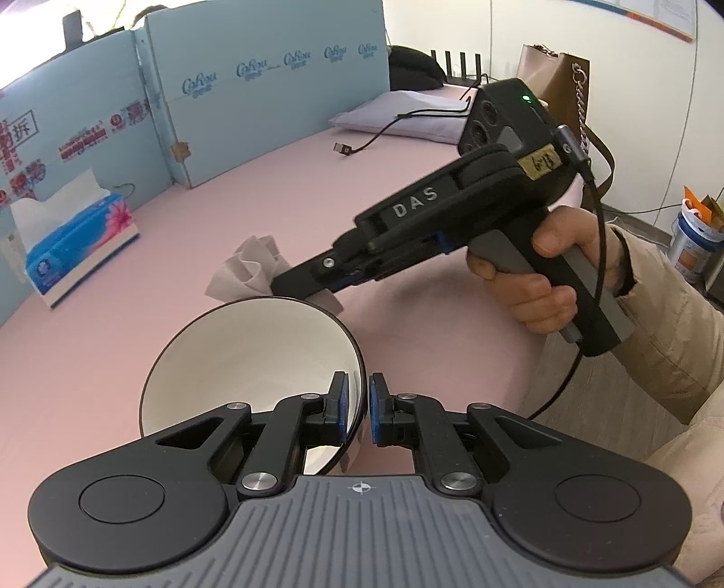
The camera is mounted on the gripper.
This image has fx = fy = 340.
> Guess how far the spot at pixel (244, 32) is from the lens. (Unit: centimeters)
35.6 cm
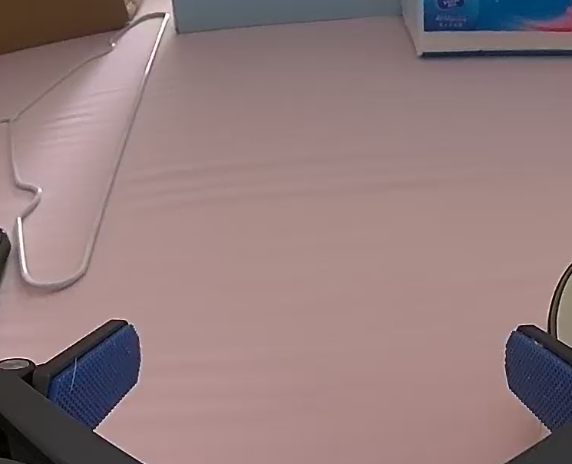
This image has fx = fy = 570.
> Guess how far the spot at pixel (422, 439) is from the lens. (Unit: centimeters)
18.7 cm
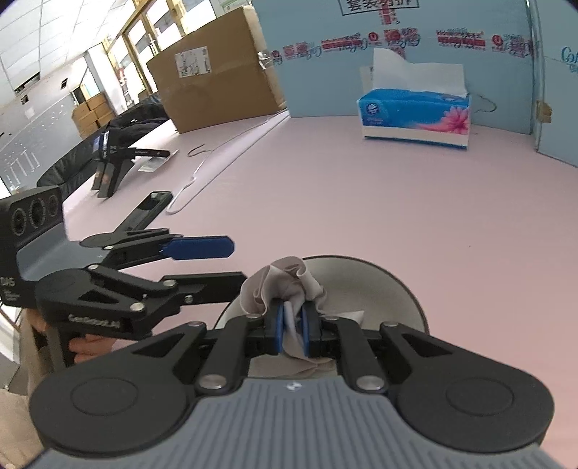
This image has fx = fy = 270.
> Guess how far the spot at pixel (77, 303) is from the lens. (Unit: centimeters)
10.3 cm
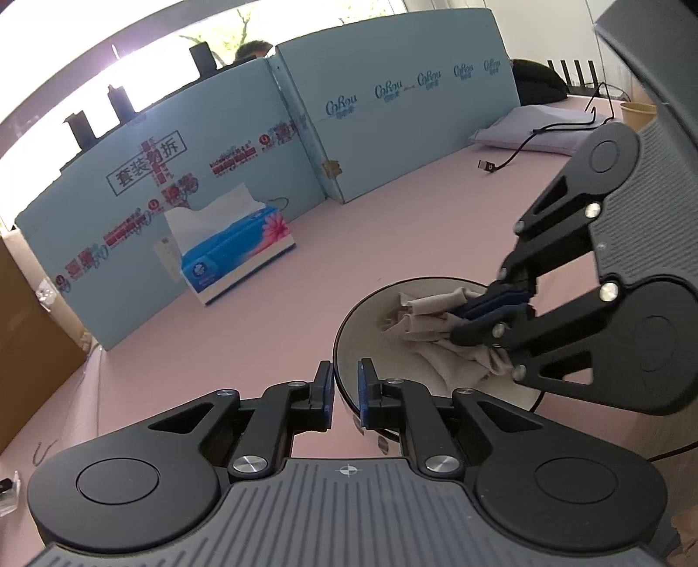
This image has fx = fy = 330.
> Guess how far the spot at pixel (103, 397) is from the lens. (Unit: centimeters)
33.8 cm
